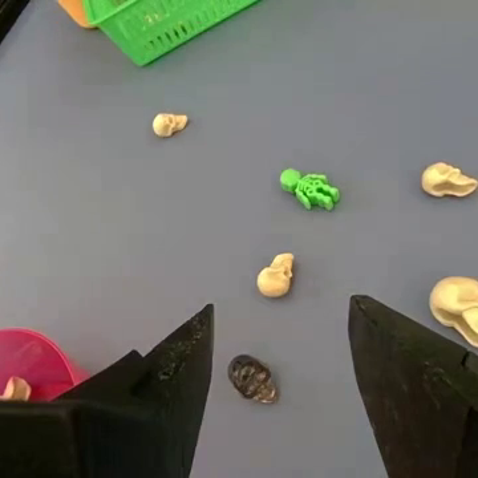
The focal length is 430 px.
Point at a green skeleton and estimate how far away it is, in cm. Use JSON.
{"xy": [315, 193], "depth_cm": 23.1}
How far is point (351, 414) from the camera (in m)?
0.183
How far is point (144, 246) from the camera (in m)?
0.268
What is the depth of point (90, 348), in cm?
24.6
